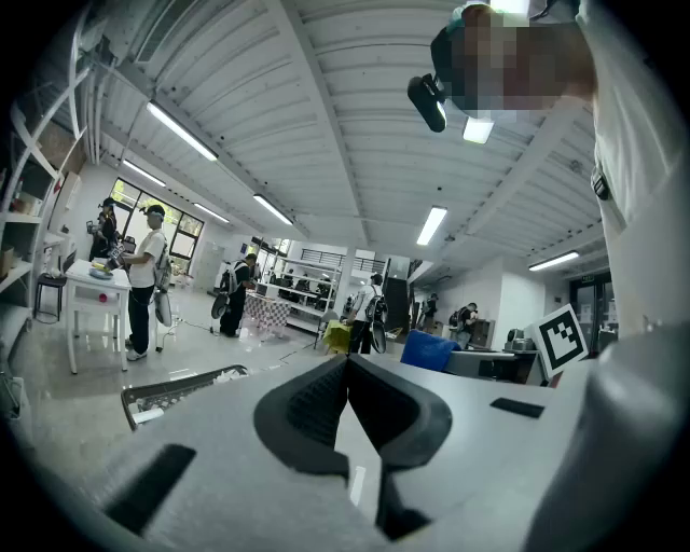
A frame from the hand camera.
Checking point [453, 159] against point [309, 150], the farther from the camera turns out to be point [309, 150].
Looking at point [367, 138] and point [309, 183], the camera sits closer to point [367, 138].
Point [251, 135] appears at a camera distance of 5.4 feet.
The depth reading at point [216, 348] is 6.1 feet.
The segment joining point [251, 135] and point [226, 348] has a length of 10.0 feet.
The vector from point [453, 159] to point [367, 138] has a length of 3.4 feet.
